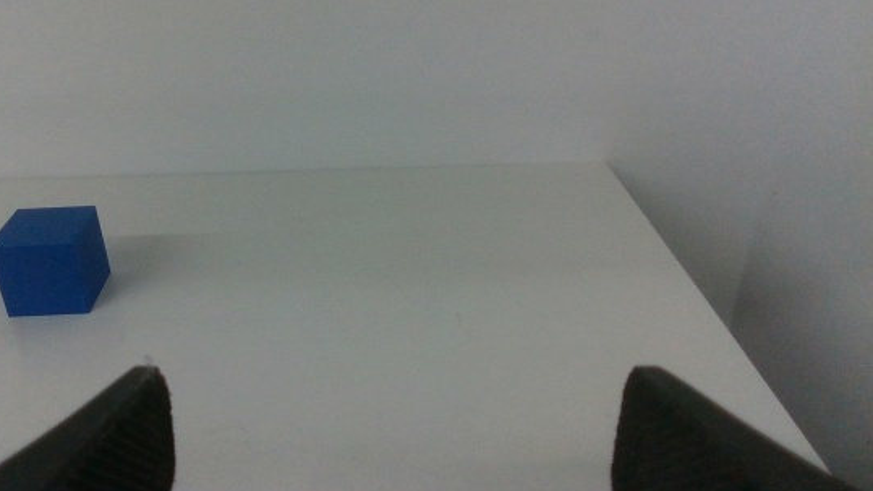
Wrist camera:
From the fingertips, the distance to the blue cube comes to three hundred sixty-four millimetres.
